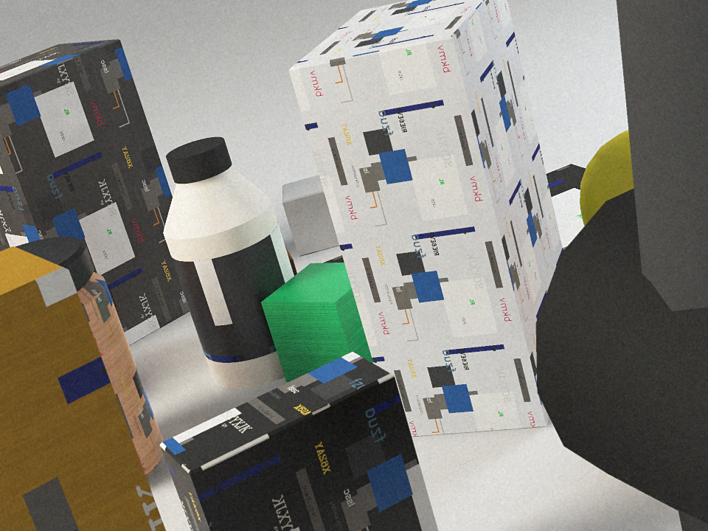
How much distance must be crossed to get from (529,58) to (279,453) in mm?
798

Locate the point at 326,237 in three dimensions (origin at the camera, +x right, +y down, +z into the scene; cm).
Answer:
(-1.7, -1.7, 79.8)

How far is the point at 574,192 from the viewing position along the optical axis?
0.746 meters

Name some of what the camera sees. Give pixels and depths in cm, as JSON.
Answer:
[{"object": "box", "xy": [89, 175], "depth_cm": 70.9}]

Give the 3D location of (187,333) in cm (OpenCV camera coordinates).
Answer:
(-9.6, 3.9, 73.1)

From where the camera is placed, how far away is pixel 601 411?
28.7 cm

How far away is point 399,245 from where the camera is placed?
51.0 cm

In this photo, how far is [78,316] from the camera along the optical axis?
0.283m

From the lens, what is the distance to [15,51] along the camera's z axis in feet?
7.047

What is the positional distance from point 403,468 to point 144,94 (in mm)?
1113

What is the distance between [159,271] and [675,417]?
515 mm

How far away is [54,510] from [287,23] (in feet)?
4.691

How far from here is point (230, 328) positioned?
0.628 m

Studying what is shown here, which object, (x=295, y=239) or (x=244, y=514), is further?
(x=295, y=239)

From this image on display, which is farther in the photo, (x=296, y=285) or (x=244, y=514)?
(x=296, y=285)

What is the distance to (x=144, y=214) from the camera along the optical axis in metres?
0.736

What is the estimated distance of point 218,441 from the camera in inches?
15.41

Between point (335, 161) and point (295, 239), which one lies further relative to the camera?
point (295, 239)
